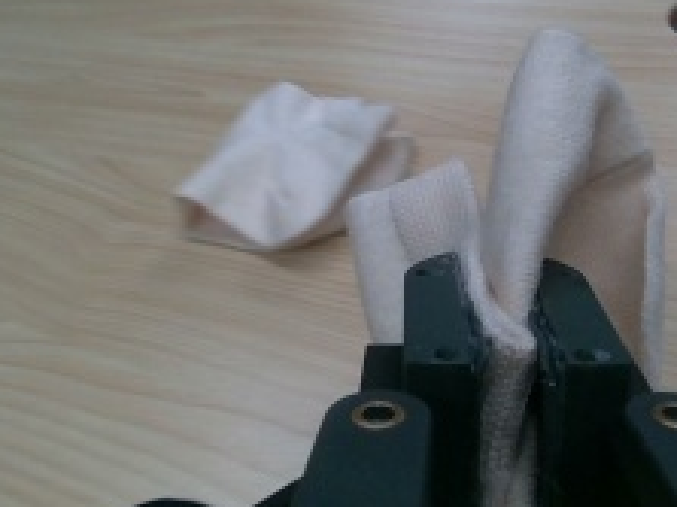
Estimate the distance from the camera to the spot at pixel (192, 387).
Answer: 23.9 cm
Estimate the distance from the camera to the spot at pixel (286, 259).
Answer: 26.9 cm
Estimate the distance from the camera to the spot at pixel (22, 229).
Answer: 33.3 cm
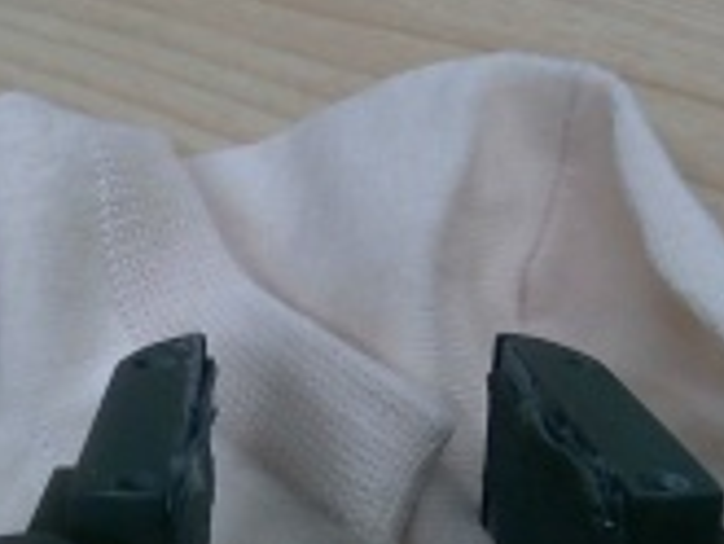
Estimate the distance from the camera to the spot at pixel (81, 146).
Answer: 11.3 cm
Estimate the distance from the camera to the spot at pixel (146, 269).
Answer: 11.1 cm
Estimate the distance from the camera to the spot at pixel (419, 423).
Answer: 9.2 cm
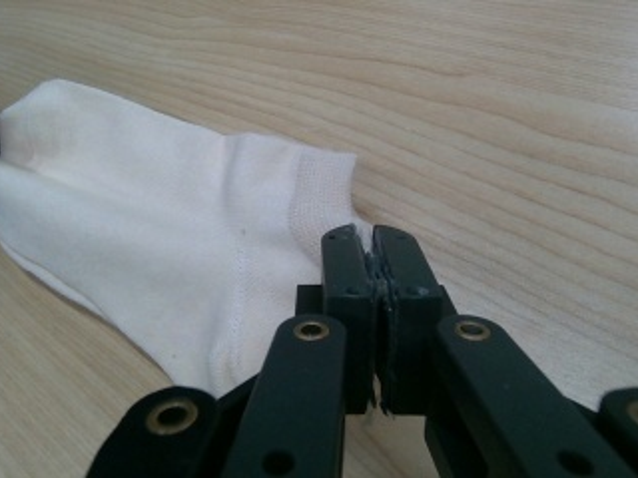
Estimate the distance from the camera to the spot at pixel (541, 174).
Answer: 14.1 cm
Estimate the distance from the camera to the spot at pixel (513, 317).
Answer: 12.1 cm
Estimate the distance from the camera to the spot at pixel (138, 176).
Answer: 16.7 cm
